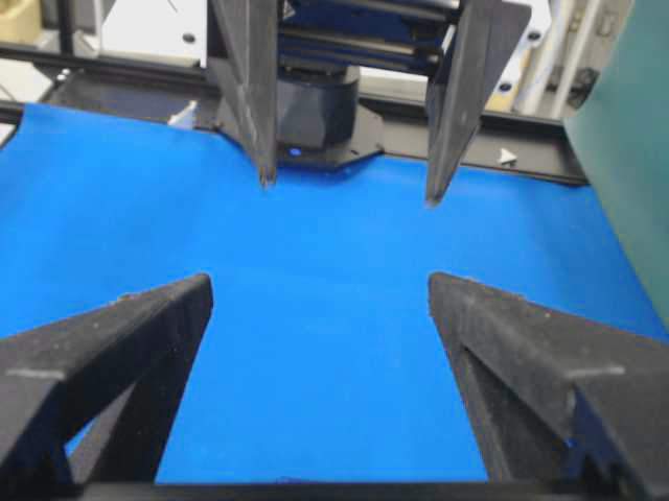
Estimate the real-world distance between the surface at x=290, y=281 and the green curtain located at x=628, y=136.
45.2 centimetres
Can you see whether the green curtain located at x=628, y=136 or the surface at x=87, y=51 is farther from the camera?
the surface at x=87, y=51
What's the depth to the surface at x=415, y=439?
48.5 centimetres
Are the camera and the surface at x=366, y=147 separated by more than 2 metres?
no
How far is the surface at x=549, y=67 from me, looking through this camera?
244.7 centimetres
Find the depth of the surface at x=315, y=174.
75.0 centimetres
